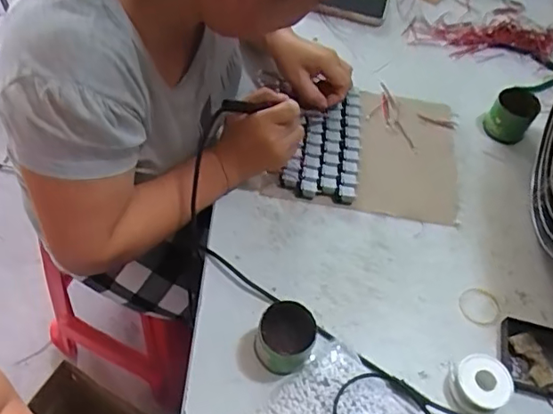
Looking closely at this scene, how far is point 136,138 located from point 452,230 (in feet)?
1.280

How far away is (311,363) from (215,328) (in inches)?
4.24

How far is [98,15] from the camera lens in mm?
515

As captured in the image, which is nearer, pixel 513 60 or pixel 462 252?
pixel 462 252

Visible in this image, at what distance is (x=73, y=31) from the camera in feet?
1.586

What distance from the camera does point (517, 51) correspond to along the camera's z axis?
34.52 inches

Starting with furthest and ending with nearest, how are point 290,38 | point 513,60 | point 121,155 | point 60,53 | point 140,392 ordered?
point 140,392 → point 513,60 → point 290,38 → point 121,155 → point 60,53

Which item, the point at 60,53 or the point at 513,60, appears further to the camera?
the point at 513,60

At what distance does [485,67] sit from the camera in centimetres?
85.8

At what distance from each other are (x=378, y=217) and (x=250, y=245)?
15.9 cm

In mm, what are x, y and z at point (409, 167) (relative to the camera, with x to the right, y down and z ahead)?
(173, -51, 729)

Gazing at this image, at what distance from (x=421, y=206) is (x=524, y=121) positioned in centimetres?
18.7

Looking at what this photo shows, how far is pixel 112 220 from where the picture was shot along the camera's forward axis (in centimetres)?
57.3

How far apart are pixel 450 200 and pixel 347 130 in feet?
0.528

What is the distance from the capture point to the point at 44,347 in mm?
1332

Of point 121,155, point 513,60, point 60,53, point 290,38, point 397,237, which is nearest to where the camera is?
point 60,53

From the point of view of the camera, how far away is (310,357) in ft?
1.774

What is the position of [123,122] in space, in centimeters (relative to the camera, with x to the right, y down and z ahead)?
(-14.8, -8.2, 52.5)

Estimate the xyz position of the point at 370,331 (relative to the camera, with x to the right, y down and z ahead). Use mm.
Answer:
(100, 134, 596)

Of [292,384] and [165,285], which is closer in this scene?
[292,384]

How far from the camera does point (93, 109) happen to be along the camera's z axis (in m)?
0.483

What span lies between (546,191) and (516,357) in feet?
0.676

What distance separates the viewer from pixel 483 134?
771 mm
